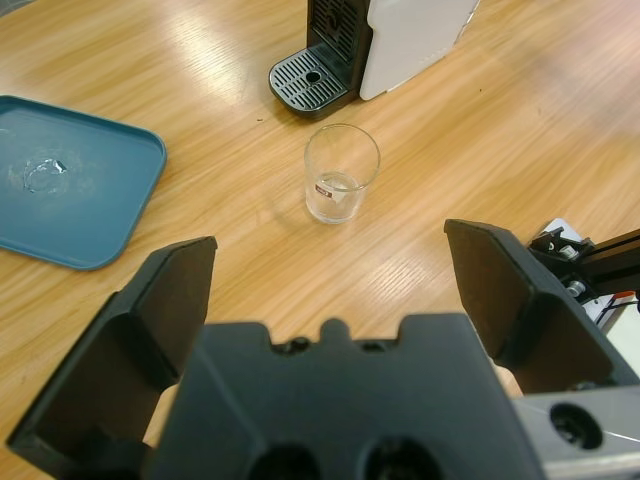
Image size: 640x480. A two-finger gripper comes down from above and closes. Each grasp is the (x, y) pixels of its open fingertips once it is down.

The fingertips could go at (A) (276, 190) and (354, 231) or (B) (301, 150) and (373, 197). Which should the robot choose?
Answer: B

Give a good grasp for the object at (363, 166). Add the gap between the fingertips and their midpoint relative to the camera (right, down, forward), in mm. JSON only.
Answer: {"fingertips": [[297, 159], [381, 182]], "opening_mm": 90, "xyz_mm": [13, -90, 304]}

